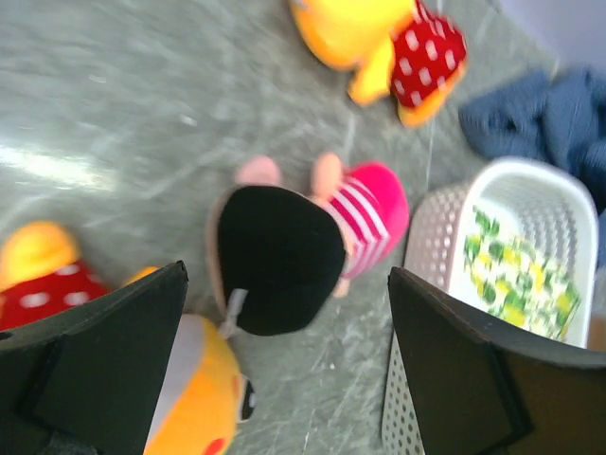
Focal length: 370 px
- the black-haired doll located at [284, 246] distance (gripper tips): 7 cm
